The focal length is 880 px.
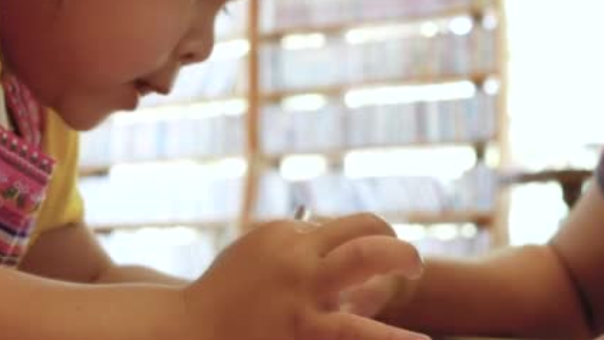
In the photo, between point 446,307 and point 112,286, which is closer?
point 112,286

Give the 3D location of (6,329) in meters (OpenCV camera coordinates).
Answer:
(-0.14, 0.08, 0.42)

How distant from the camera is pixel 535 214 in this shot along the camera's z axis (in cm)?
429

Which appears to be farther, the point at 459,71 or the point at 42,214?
the point at 459,71

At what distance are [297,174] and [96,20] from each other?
4177 millimetres

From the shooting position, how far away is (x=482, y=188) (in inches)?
174

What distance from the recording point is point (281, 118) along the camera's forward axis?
4.87 metres

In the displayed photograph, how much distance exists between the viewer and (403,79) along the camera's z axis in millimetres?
4666

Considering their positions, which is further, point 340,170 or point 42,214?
point 340,170

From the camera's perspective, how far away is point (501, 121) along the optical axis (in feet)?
14.3

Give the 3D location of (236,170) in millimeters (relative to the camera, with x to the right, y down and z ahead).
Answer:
(-384, 0, 5079)

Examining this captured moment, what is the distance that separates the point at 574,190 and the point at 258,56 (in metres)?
2.74

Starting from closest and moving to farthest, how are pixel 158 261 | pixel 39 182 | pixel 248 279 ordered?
pixel 248 279 < pixel 39 182 < pixel 158 261

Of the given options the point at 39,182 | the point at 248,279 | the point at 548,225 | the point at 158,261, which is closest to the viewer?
the point at 248,279

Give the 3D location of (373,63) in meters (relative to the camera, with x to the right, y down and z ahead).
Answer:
(0.39, -0.57, 4.73)

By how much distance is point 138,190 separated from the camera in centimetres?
531

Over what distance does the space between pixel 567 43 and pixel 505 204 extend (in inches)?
35.8

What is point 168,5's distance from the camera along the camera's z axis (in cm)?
78

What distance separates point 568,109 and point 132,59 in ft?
13.0

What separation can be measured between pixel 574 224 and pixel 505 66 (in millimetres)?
3460

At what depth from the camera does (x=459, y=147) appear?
15.2ft

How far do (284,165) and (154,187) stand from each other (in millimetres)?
837

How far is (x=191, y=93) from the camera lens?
16.7 feet
